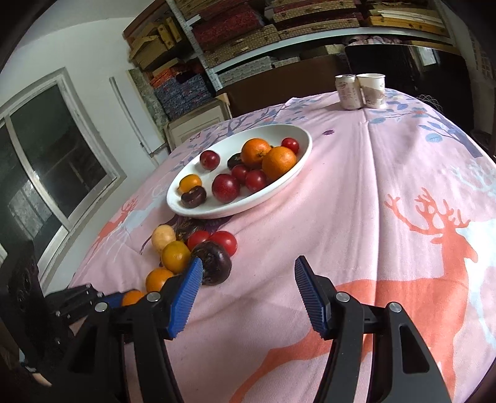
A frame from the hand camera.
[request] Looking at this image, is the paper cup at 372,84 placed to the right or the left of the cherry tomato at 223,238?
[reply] right
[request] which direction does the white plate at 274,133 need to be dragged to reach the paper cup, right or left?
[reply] right
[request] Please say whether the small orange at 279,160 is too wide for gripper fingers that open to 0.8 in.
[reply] yep
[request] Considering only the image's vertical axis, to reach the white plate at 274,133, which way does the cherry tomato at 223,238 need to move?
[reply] up
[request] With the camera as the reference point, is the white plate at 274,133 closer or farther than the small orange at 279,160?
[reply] farther
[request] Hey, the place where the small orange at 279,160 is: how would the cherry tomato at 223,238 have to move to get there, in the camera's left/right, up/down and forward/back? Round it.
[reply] right: 2 in, then up: 4 in, then forward: 1 in
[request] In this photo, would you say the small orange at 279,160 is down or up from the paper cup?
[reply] down
